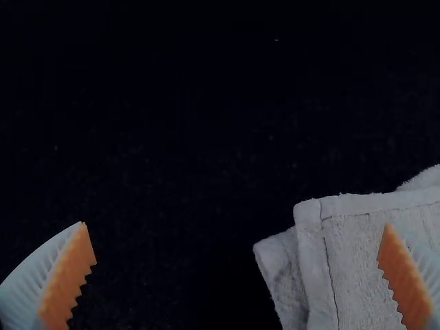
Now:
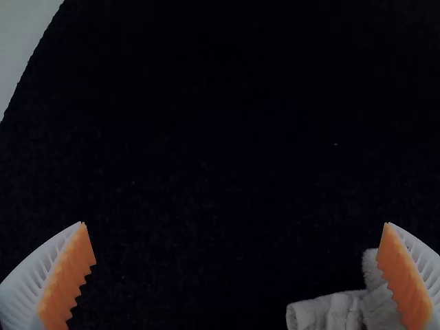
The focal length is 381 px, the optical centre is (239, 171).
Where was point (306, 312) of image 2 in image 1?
[275, 253]
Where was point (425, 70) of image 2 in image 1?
out of view
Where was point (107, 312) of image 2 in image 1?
hidden
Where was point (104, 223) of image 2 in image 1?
[35, 202]
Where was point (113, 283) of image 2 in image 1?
hidden
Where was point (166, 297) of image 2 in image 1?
[111, 270]
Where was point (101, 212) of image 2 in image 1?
[30, 192]
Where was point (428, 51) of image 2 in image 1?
out of view
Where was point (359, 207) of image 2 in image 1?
[322, 103]
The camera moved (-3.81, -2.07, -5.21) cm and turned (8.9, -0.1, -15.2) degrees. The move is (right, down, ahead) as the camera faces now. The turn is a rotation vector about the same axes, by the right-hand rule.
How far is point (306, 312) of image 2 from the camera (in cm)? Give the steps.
Match in image 1: (275, 253)
Lens distortion: too large to triangulate
Depth ~ 21.5 cm
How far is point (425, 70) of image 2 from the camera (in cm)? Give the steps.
Match in image 1: out of view, so can't triangulate
Depth ~ 40.9 cm
